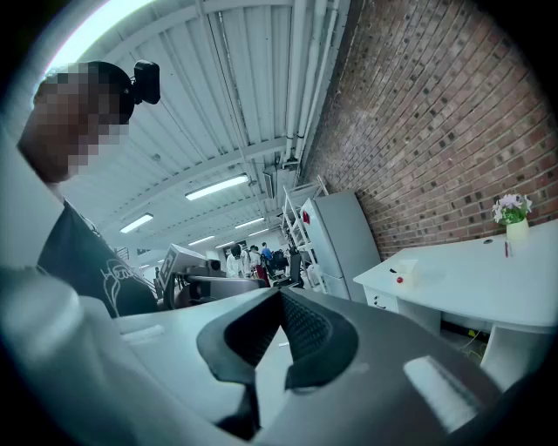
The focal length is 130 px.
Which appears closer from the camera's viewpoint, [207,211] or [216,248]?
[207,211]

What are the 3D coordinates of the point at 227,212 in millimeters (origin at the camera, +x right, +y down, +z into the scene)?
(-1476, -297, 3678)

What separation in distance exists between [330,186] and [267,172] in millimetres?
1271

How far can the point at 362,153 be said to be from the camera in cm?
106.7

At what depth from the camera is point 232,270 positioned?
224.5 centimetres

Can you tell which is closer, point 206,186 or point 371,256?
point 371,256

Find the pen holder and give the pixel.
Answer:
(407,273)

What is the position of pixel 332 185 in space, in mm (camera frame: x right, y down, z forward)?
(785, -546, 1814)

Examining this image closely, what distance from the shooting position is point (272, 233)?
4110 mm

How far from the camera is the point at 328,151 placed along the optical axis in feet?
5.224

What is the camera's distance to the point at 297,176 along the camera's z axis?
9.003 feet

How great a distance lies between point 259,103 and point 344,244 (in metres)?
1.973

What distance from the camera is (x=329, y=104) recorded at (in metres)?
1.166

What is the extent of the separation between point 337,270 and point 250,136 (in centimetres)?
218.7

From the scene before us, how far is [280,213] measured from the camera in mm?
3856

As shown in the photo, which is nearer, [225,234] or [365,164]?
[365,164]

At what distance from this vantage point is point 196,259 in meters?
0.189

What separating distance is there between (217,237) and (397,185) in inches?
172.41
